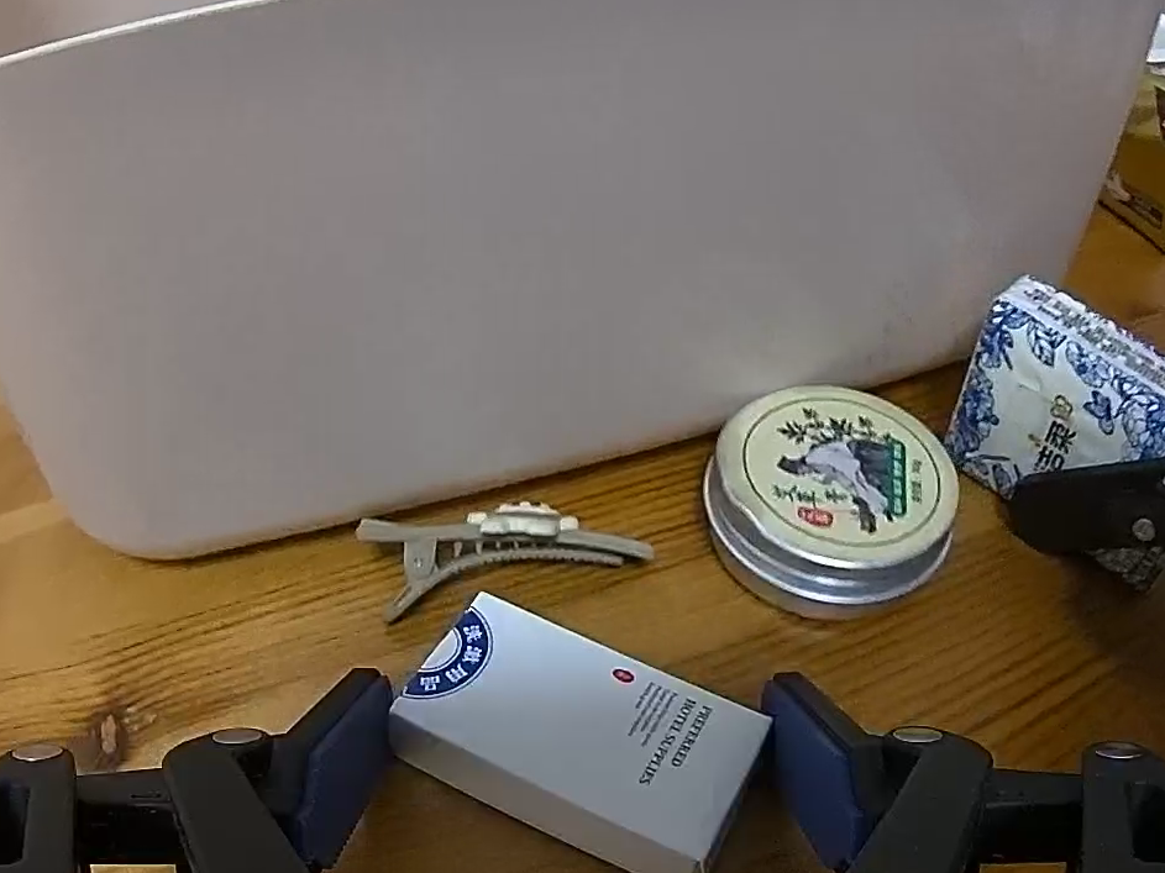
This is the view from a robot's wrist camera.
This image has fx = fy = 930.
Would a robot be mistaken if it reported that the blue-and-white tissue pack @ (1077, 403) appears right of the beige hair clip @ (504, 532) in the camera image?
No.
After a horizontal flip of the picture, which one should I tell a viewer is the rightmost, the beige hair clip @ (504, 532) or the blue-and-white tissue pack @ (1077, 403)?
The beige hair clip.
